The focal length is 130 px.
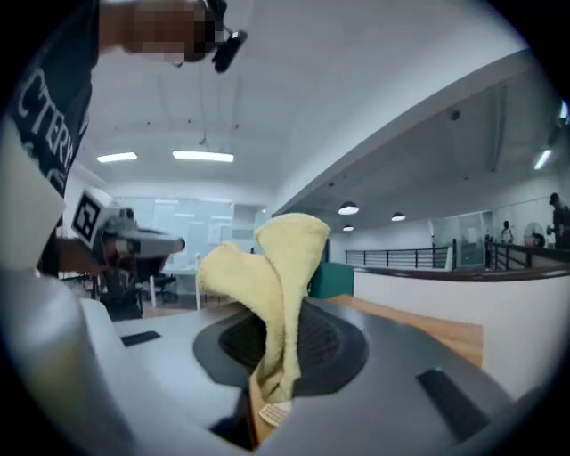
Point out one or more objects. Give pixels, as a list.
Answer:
- cloth (272, 286)
- calculator (269, 416)

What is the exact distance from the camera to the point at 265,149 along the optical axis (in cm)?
314.4

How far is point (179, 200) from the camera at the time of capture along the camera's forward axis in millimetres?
2860

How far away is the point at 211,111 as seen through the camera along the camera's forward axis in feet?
6.53

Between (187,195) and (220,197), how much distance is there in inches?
34.00

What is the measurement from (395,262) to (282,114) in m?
7.93

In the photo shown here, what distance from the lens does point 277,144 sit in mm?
3030

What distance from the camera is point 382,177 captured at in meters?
3.80

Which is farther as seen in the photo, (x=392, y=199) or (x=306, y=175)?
(x=392, y=199)

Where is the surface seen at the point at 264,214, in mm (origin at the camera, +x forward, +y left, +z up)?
(3735, 617, 386)

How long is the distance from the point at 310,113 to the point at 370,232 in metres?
7.33

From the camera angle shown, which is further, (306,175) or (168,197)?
(168,197)

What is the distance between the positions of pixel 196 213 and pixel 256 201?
1.60m

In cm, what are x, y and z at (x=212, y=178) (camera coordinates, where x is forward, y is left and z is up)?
(324.6, 198.1, 133.0)

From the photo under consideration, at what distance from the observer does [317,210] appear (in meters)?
6.75

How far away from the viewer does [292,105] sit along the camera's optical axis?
6.690 ft

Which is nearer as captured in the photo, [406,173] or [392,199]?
[406,173]

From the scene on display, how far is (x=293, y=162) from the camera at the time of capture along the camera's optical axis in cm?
264.8
